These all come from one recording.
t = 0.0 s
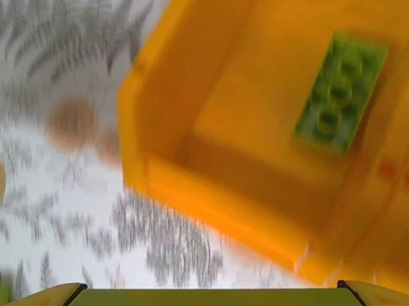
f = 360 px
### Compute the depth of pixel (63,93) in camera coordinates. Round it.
0.26 m.

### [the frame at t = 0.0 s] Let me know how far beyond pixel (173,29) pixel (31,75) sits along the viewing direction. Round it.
0.11 m.

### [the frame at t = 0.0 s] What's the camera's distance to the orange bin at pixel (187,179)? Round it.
0.19 m.

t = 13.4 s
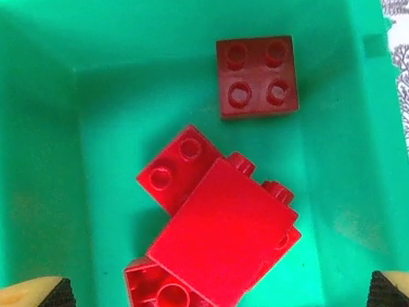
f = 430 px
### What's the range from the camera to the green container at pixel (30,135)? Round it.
0.14 m.

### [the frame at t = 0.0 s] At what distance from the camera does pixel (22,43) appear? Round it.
0.28 m.

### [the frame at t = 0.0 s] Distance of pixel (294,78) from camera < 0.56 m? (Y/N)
Y.

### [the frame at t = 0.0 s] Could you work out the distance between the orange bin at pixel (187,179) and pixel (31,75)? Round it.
0.17 m.

